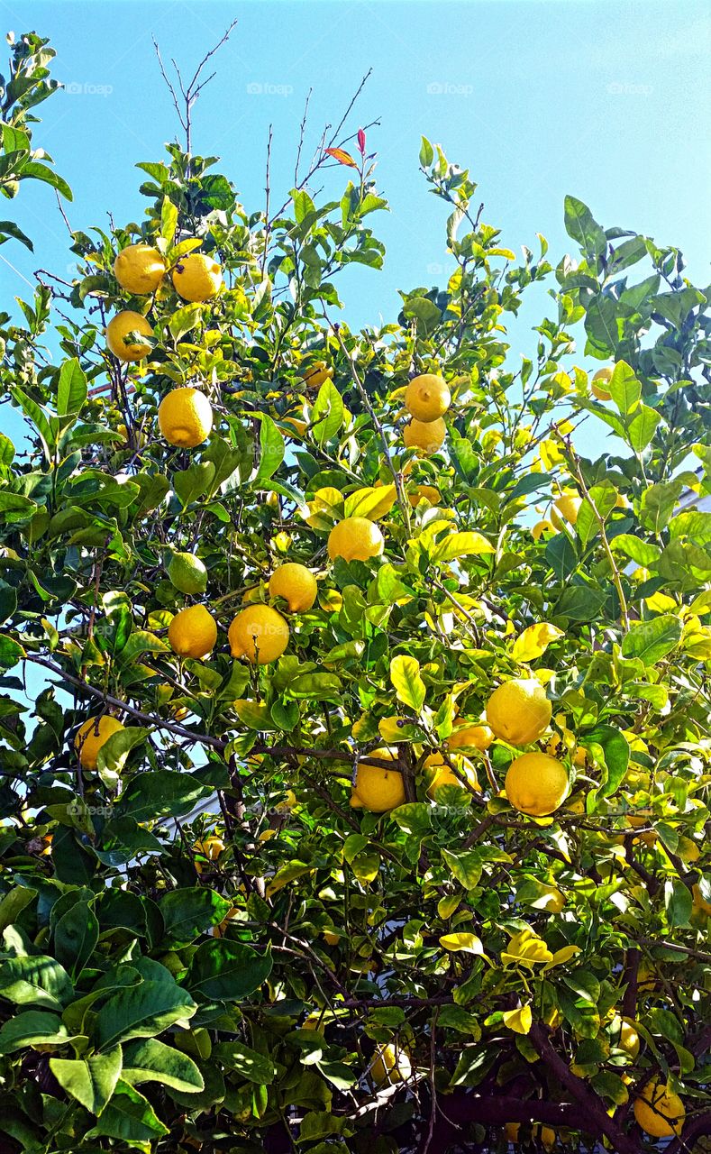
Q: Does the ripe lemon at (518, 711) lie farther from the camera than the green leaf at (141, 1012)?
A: Yes
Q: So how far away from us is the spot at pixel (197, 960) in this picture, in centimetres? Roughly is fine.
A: Roughly 122 centimetres
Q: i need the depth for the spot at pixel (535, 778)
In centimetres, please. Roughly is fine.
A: Roughly 116 centimetres
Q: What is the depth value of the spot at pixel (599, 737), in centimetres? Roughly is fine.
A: Roughly 119 centimetres
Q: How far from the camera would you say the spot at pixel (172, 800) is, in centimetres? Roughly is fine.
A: Roughly 126 centimetres
